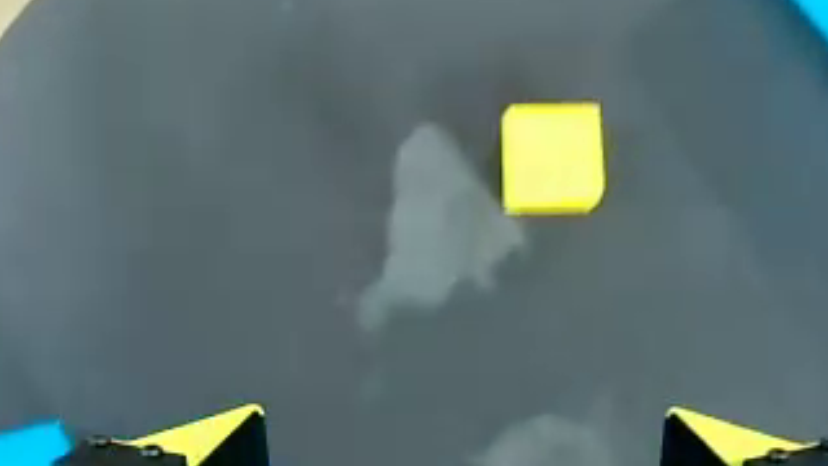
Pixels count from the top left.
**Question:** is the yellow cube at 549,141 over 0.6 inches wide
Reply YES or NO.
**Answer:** YES

